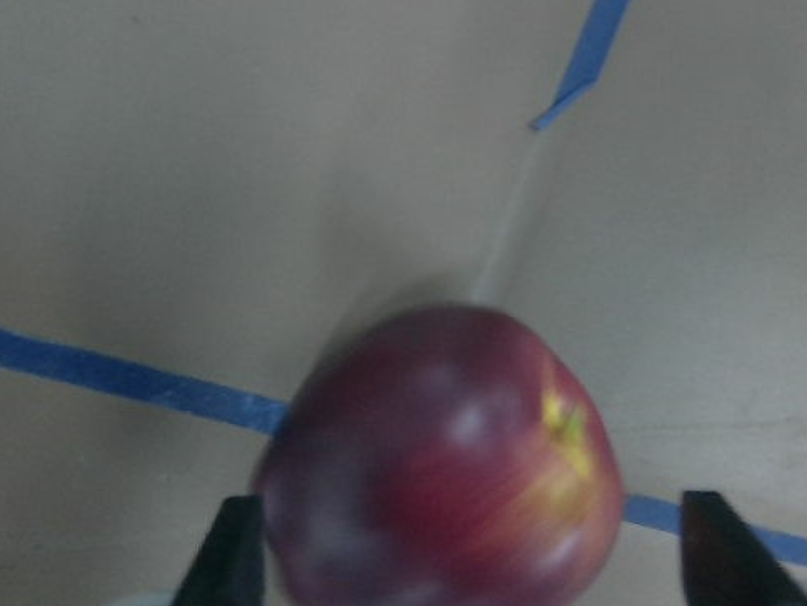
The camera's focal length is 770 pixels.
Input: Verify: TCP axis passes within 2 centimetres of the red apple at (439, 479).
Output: yes
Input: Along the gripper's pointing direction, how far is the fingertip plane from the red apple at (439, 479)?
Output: It's 3.3 centimetres.
